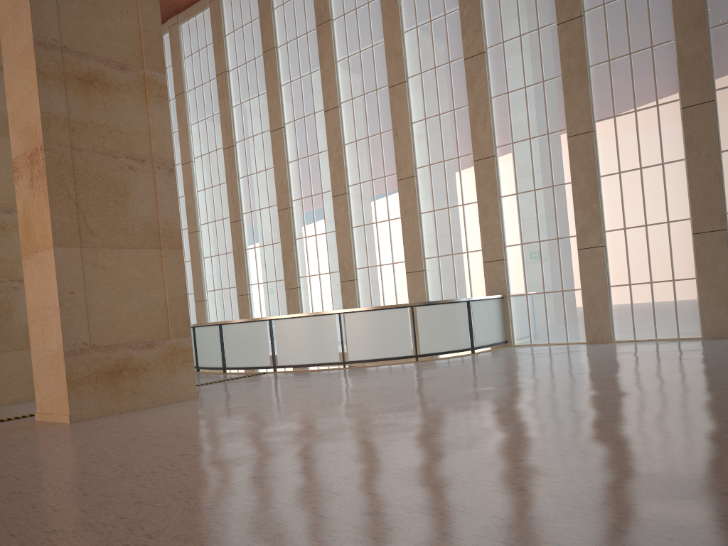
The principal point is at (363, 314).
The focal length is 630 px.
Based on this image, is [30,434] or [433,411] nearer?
[433,411]

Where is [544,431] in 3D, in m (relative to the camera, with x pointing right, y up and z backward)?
(2.21, -1.44, -7.73)

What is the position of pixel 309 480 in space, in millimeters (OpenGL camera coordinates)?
(-559, -1706, -6466)

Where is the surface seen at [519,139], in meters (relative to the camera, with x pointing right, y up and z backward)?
(5.11, 5.75, -20.71)

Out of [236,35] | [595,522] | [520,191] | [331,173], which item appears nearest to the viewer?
[595,522]

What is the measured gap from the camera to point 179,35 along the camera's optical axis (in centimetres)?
3158

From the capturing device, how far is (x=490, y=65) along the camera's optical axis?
69.5ft

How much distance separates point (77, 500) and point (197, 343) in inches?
656

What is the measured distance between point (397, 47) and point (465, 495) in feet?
69.5

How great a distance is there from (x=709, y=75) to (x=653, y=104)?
5.02ft

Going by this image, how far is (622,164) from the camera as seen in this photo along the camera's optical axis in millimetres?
18717

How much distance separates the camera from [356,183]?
25.1 metres

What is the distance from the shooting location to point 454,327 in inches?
758

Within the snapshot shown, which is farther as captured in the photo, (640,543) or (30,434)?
(30,434)

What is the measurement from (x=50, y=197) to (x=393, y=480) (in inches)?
391

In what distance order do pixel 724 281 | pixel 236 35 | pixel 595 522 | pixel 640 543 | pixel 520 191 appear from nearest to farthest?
pixel 640 543, pixel 595 522, pixel 724 281, pixel 520 191, pixel 236 35

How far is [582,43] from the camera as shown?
1908 cm

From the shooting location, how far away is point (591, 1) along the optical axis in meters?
19.0

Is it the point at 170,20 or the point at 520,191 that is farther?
the point at 170,20

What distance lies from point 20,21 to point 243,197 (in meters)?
16.8

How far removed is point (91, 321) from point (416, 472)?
30.1 feet

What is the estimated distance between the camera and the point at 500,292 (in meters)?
21.3

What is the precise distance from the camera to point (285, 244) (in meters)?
27.7
